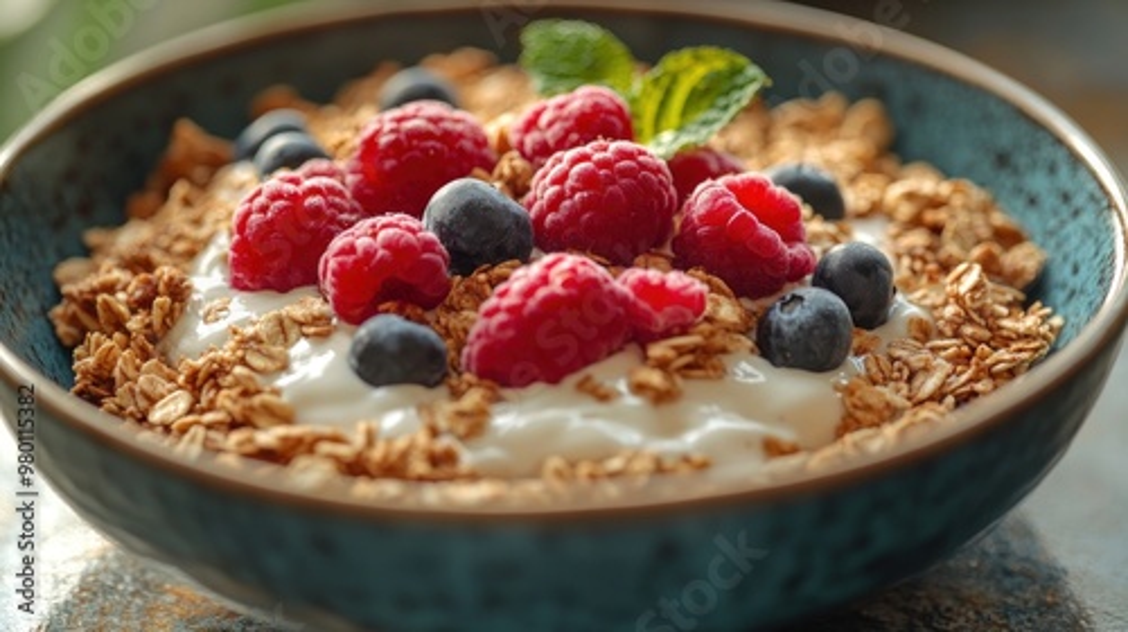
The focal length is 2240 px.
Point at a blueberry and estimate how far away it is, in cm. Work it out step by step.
Location: (479, 224)
Edges: (427, 204), (531, 249)
Size in pixels = √((531 - 427)² + (249 - 204)²) = 113 px
True size ≈ 1.6 cm
Depth = focal length · true size / size in pixels = 2240 · 1.6 / 113 = 31.7 cm
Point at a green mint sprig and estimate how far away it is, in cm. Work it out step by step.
Location: (650, 93)
Edges: (524, 48), (743, 107)
Size in pixels = √((743 - 524)² + (107 - 48)²) = 227 px
True size ≈ 3.7 cm
Depth = focal length · true size / size in pixels = 2240 · 3.7 / 227 = 36.5 cm
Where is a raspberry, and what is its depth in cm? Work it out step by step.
Location: (547, 321)
Edges: (463, 362), (621, 287)
Size in pixels = √((621 - 463)² + (362 - 287)²) = 175 px
True size ≈ 2.3 cm
Depth = focal length · true size / size in pixels = 2240 · 2.3 / 175 = 29.4 cm
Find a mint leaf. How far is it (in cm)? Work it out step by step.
Location: (693, 98)
Edges: (635, 132), (754, 64)
Size in pixels = √((754 - 635)² + (132 - 64)²) = 137 px
True size ≈ 2.2 cm
Depth = focal length · true size / size in pixels = 2240 · 2.2 / 137 = 36.0 cm
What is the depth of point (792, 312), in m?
0.311
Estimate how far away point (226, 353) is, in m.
0.317
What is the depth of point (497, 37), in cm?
42.5
